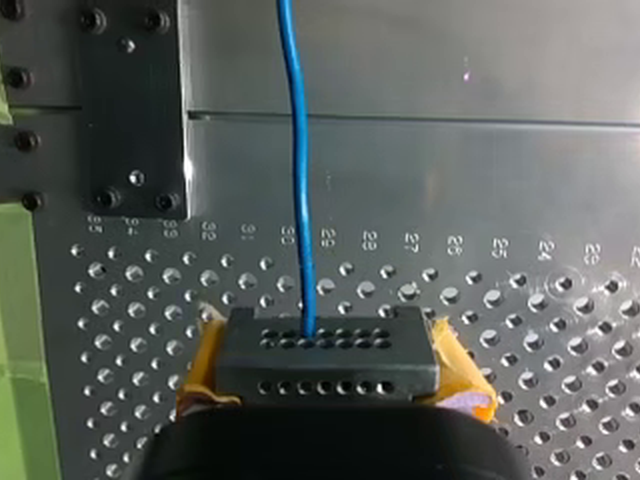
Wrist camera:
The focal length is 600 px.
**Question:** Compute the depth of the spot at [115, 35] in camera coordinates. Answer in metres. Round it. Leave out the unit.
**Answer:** 0.28

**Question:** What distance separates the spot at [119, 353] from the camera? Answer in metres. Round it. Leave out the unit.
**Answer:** 0.32

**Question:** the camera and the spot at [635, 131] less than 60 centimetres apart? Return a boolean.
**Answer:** True

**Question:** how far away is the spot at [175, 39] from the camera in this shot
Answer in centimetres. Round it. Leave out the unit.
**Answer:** 27

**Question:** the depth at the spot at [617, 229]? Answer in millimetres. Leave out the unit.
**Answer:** 270

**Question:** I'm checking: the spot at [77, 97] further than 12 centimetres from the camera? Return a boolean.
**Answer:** True

